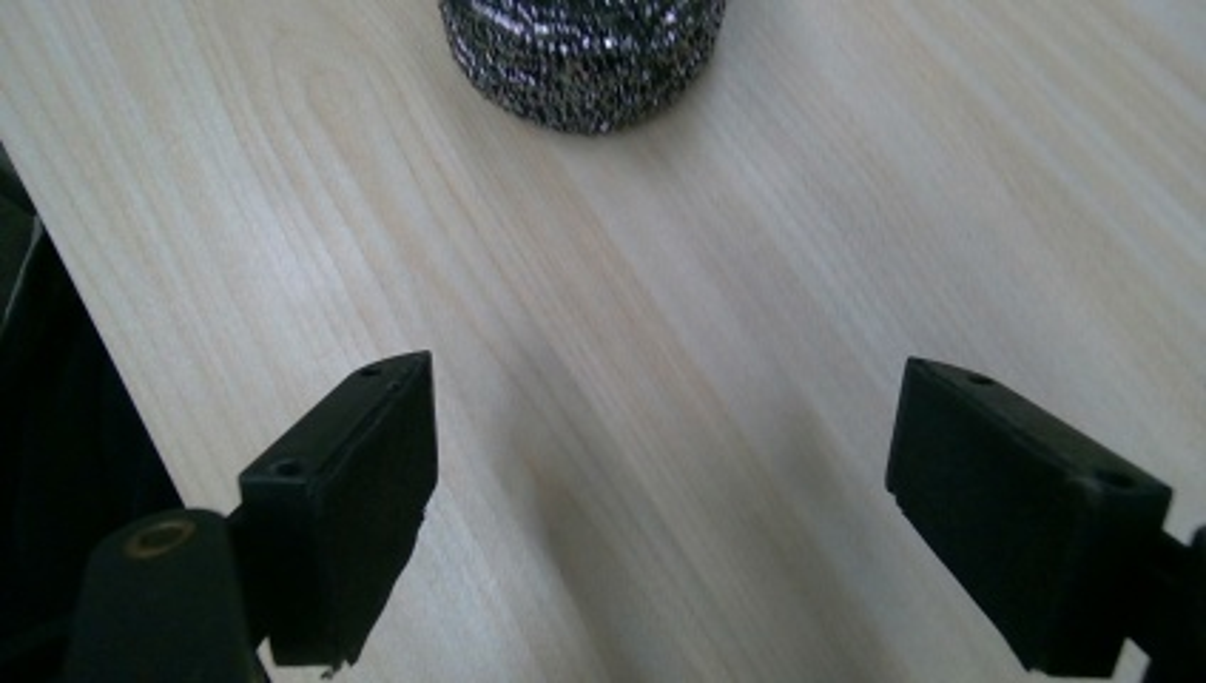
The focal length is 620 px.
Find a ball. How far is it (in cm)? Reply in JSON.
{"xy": [584, 55], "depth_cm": 11.1}
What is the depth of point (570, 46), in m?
0.110
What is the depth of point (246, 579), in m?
0.062
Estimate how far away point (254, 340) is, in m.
0.135
